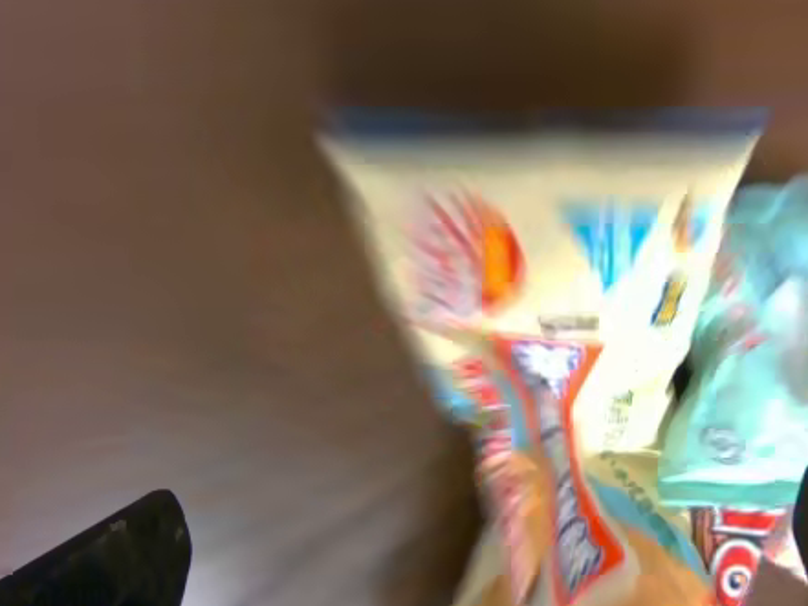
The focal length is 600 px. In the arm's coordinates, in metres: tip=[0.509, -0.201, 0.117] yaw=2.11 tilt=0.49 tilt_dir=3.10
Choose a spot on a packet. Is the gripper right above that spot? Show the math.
Packet: at (541, 226)
Going straight down, the gripper lands at: (376, 402)
Error right in the picture ≈ 0.045 m
Error up in the picture ≈ 0.061 m
Picture right, in the arm's axes = (cos(yaw), sin(yaw)) = (cos(2.11), sin(2.11)) = (-0.513, 0.858)
Picture up, in the arm's axes = (-sin(yaw), cos(yaw)) = (-0.858, -0.513)
Move = error right · picture right + error up · picture up = 0.045 · (-0.513, 0.858) + 0.061 · (-0.858, -0.513) = (-0.075, 0.007) m
Target = tip + move = (0.509, -0.201) + (-0.075, 0.007) = (0.434, -0.194) m
Distance to move = √((-0.075)² + 0.007²) = 0.075 m
Lined up (within 0.02 m)? 0.075 ≥ 0.02, so no
